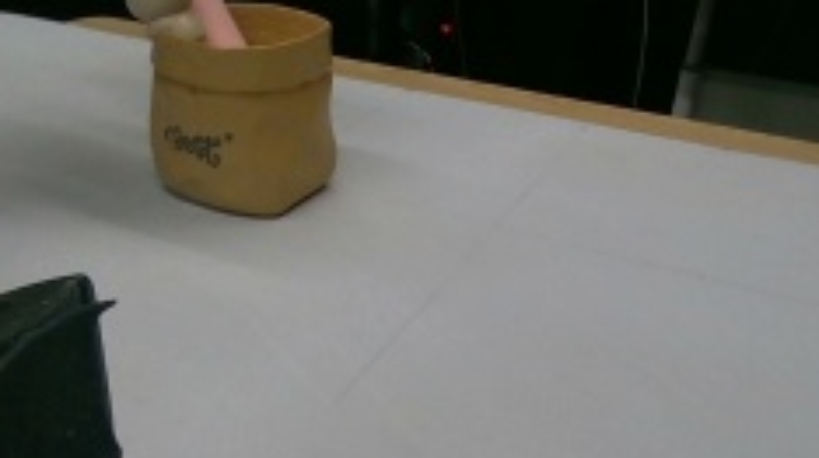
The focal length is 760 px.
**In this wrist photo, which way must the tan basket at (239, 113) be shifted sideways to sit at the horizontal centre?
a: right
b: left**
a: right

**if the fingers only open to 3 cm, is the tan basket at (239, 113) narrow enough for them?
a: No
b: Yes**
a: No

